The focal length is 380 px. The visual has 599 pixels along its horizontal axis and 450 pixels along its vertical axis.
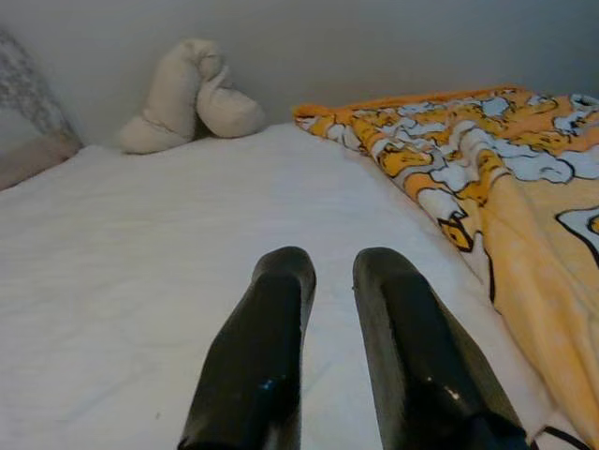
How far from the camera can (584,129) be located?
74.9 centimetres

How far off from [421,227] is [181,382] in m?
0.361

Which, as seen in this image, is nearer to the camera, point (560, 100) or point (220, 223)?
point (220, 223)

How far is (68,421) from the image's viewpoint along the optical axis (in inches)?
12.62

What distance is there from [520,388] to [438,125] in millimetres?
806

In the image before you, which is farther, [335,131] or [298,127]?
[298,127]

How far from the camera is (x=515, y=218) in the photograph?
0.411 meters

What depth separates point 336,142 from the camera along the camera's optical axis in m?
0.995

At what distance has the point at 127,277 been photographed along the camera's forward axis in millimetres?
515

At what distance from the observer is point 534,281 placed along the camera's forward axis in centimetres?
32.1

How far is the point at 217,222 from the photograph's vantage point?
0.643 meters

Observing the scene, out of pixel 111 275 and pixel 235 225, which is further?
pixel 235 225

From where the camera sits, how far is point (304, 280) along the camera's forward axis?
85 mm

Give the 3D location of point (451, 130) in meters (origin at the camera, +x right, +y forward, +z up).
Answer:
(0.325, 0.841, 0.216)

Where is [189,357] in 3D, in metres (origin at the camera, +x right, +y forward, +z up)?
(-0.111, 0.367, -0.124)

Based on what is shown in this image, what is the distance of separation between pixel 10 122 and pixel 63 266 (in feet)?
2.680

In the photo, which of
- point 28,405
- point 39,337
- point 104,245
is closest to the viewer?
point 28,405

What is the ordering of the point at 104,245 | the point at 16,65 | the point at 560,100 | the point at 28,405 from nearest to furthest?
the point at 28,405
the point at 104,245
the point at 560,100
the point at 16,65

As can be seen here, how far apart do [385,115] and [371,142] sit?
15.23 inches

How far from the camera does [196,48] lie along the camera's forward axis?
3.750 ft

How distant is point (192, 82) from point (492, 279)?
1.084 metres

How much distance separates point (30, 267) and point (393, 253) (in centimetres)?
65.3

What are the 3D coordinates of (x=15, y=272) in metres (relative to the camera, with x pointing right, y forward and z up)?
(-0.432, 0.566, -0.064)
